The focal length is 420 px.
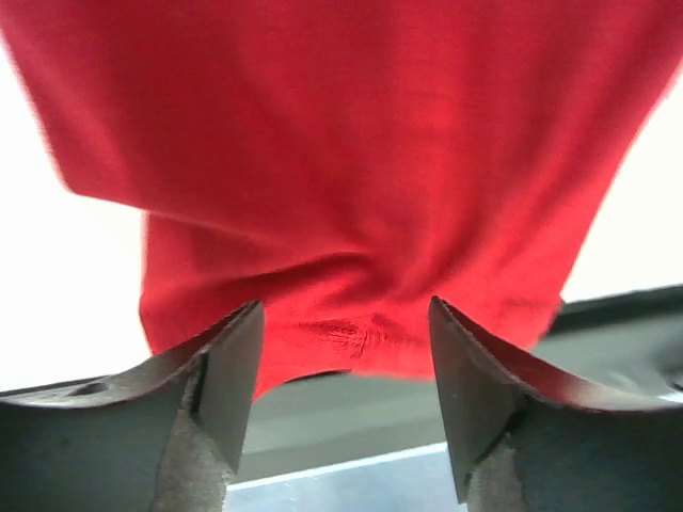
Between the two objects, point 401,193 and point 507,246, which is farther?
point 507,246

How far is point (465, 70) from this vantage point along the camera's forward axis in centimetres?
13.3

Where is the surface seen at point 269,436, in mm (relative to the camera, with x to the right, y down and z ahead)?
(-50, 115, 267)

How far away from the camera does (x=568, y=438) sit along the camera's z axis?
55 mm

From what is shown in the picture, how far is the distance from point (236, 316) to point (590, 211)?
158mm

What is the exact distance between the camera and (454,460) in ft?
0.377

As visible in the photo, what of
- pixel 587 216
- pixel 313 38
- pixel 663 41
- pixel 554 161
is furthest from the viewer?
pixel 587 216

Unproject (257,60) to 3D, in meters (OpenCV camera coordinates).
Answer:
(-0.025, -0.056, 0.117)

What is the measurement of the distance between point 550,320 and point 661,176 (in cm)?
8.6

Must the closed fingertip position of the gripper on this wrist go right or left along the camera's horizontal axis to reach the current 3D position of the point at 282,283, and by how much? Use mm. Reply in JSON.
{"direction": "left", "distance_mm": 26}

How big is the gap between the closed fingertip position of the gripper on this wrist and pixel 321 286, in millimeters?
31

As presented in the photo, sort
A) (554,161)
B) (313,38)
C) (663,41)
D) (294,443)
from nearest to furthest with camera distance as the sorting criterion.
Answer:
1. (313,38)
2. (663,41)
3. (554,161)
4. (294,443)

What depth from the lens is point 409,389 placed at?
264 millimetres

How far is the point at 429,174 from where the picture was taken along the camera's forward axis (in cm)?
15.7

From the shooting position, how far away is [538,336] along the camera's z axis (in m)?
0.229

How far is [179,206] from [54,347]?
0.323 ft

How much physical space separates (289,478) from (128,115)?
284 mm

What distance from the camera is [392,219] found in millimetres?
168

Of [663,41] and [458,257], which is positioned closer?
[663,41]

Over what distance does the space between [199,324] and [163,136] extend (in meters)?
0.085

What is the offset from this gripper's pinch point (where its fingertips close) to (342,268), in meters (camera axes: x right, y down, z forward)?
(-0.001, -0.014, 0.028)

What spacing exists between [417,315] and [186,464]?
0.459ft

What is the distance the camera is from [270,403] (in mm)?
244

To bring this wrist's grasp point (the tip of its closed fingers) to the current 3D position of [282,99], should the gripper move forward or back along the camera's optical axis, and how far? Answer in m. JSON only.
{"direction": "back", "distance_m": 0.023}

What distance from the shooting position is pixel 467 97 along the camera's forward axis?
0.456 feet

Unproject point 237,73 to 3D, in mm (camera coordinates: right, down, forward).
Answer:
(-31, -53, 118)

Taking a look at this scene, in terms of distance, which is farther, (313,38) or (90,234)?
(90,234)
